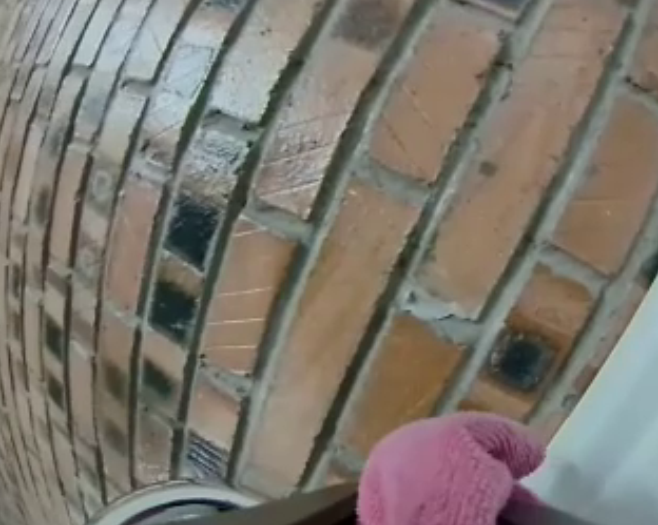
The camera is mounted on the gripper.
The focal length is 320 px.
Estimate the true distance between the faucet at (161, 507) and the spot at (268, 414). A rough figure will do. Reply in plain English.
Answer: The vector from the faucet at (161, 507) to the spot at (268, 414) has a length of 10 centimeters.
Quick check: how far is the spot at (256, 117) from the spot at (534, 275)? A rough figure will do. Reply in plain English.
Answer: The spot at (256, 117) and the spot at (534, 275) sit about 20 centimeters from each other.
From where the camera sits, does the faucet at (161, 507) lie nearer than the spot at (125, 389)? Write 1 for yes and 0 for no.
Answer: 1
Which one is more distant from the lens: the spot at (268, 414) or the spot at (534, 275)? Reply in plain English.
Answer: Between the spot at (268, 414) and the spot at (534, 275), the one lying at greater depth is the spot at (268, 414).
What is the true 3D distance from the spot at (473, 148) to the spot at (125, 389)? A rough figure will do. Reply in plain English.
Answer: From the spot at (473, 148) to the spot at (125, 389) it is 35 centimeters.
